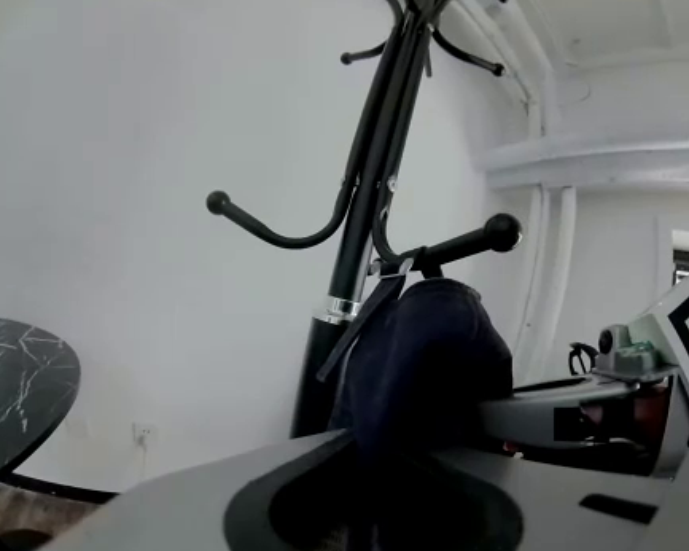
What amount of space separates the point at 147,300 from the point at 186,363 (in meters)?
0.235

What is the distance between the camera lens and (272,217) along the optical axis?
80.0 cm

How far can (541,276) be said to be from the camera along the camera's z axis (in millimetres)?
1153

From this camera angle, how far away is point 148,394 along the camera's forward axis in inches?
23.89

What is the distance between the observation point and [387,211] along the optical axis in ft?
0.676

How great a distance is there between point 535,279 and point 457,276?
47.3cm

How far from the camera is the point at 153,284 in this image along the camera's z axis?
2.058ft

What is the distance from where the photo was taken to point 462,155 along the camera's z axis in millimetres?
1306

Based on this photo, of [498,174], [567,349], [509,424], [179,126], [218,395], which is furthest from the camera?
[498,174]

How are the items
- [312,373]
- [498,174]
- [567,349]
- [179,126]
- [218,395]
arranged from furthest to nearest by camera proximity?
[498,174] > [567,349] > [218,395] > [179,126] > [312,373]

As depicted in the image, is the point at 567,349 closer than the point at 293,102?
No

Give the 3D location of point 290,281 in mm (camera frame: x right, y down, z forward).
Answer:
(-191, 18, 846)

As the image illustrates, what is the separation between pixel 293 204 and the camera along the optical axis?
833 mm

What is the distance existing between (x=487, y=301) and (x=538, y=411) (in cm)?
162.5

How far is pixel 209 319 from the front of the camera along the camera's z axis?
2.344 feet

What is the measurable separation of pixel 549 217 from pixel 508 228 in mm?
1640

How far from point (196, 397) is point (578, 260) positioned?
2014 millimetres

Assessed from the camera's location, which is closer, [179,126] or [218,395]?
[179,126]

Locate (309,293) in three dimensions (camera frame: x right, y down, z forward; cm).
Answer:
(-13.0, 6.6, 88.3)

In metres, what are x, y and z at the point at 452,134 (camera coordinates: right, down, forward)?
(0.608, -0.841, 1.250)

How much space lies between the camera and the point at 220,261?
0.727 m

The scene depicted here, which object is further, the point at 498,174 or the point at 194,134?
the point at 498,174

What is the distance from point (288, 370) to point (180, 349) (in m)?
0.386
